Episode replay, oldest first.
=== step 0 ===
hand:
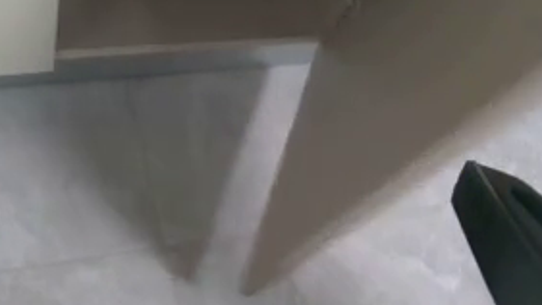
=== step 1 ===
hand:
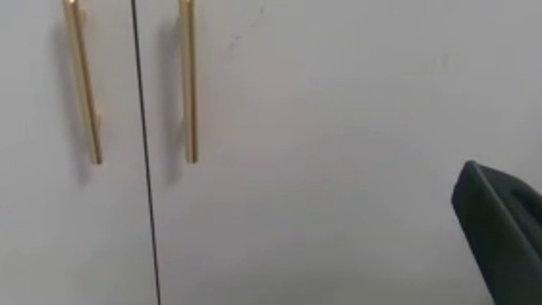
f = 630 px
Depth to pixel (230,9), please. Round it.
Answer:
46 cm
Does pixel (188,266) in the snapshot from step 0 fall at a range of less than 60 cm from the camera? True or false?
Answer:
False
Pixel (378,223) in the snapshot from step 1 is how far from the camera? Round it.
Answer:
60 cm
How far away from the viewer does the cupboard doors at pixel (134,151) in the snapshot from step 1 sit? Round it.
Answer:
53 cm
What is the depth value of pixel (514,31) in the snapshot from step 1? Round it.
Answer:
48 cm
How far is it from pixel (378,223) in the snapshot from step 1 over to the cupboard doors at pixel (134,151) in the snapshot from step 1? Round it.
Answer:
24 cm
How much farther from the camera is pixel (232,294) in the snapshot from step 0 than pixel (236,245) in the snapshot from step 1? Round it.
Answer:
22 cm
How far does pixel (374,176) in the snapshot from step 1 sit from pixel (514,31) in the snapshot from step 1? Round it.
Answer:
16 cm
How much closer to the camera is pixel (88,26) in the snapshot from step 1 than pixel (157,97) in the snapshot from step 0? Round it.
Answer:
42 cm
